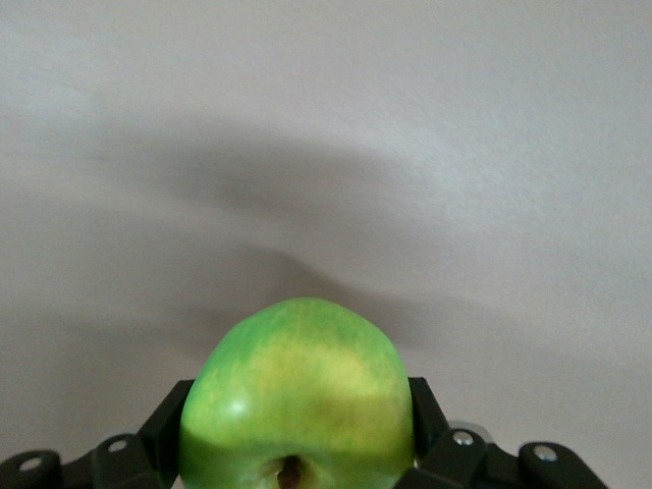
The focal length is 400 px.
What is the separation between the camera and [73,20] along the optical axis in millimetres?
213

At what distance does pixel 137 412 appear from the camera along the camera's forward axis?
0.257 meters

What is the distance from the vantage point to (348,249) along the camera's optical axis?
0.225 metres

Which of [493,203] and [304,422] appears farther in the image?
[493,203]

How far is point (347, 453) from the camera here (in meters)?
0.115

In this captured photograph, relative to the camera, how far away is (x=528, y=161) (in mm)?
209

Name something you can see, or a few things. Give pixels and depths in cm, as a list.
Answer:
- apple [297,398]: 11.4 cm

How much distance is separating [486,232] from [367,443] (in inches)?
5.64

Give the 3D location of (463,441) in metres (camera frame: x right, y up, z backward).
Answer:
(0.036, -0.052, -0.105)

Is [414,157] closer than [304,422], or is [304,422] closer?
[304,422]

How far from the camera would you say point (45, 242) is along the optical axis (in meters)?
0.239

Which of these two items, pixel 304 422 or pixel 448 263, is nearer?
pixel 304 422

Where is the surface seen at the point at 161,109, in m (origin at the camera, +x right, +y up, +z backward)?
(-0.093, 0.076, -0.218)

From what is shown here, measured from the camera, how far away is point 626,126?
0.662 feet

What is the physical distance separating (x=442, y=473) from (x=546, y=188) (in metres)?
0.173

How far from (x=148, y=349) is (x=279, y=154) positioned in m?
0.148

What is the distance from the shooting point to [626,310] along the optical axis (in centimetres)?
22.0

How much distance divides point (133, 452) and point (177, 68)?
19.0 centimetres
